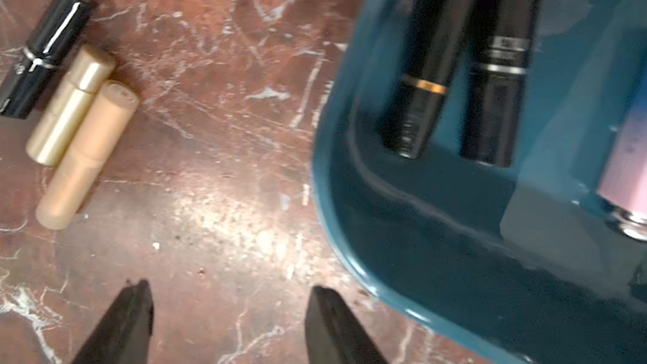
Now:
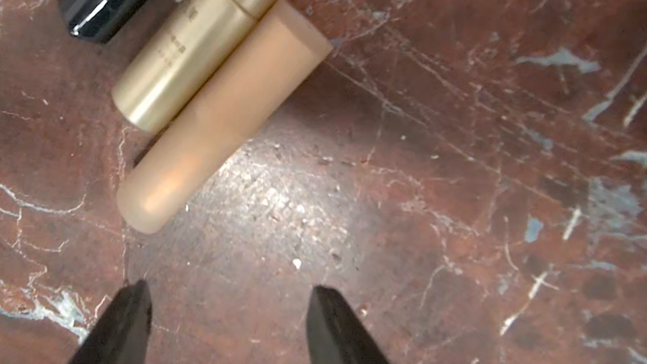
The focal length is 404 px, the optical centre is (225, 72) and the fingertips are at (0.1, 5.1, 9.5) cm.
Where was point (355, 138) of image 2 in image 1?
[171, 156]
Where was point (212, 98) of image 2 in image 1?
[78, 144]
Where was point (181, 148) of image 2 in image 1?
[65, 174]
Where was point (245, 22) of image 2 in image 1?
[87, 97]
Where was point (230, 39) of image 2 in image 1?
[81, 108]
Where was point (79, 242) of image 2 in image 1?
[26, 249]
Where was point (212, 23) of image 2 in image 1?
[69, 100]
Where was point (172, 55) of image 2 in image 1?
[53, 121]
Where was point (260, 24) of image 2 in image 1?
[96, 97]
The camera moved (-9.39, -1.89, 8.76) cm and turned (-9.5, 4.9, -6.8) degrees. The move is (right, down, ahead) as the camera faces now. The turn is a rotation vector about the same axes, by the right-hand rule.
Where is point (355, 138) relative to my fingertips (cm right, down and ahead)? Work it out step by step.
Match in image 1: (171, 156)
Lens distortion: small
With the camera's turn undone = (171, 156) rotated by (9.5, -4.9, 6.8) degrees = (131, 80)
Shift in x = 131 - 355 = -224 px
Pixels from centre = 131 - 225 = -94 px
Depth = (focal length · move right - pixels from centre · move ahead) / shift = (404 · (-9.39) - (-94) · 8.76) / (-224) = (-3793.56 - (-823.44)) / (-224) = -2970.12 / (-224) = 13.3 cm
Right of the camera ≈ 4.3 cm
Down from the camera ≈ 2.0 cm
Offset = (right, down, depth) - fingertips = (4.3, 2.0, 13.3) - (0.1, 5.1, 9.5) = (4.2, -3.1, 3.8) cm
Between the fingers? no
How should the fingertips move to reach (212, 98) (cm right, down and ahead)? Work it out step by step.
Match in image 1: (78, 144)
Lens distortion: small
With the camera's turn undone = (78, 144) rotated by (9.5, -4.9, 6.8) degrees = (36, 57)
Shift in x = 36 - 212 = -176 px
Pixels from centre = 36 - 225 = -189 px
Depth = (focal length · move right - pixels from centre · move ahead) / shift = (404 · (-9.39) - (-189) · 8.76) / (-176) = (-3793.56 - (-1655.64)) / (-176) = -2137.92 / (-176) = 12.1 cm
Right of the camera = (x - centre x) · depth / focal length = (212 - 225) · 12.1 / 404 = -0.4 cm
Down from the camera = (y - centre y) · depth / focal length = (98 - 72) · 12.1 / 404 = 0.8 cm
Offset = (right, down, depth) - fingertips = (-0.4, 0.8, 12.1) - (0.1, 5.1, 9.5) = (-0.5, -4.3, 2.6) cm
Between the fingers? no
